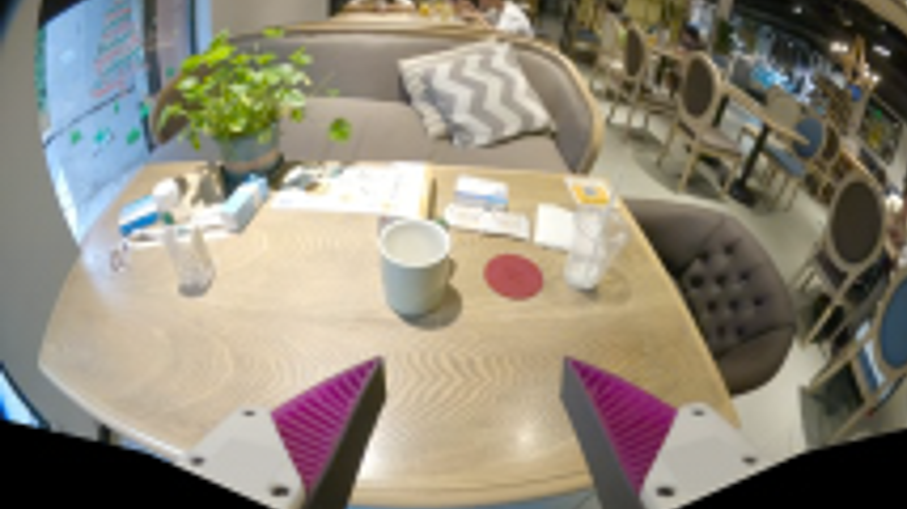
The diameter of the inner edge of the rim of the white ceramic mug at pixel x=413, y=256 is 7.6 cm.
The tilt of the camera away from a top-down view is 46°.
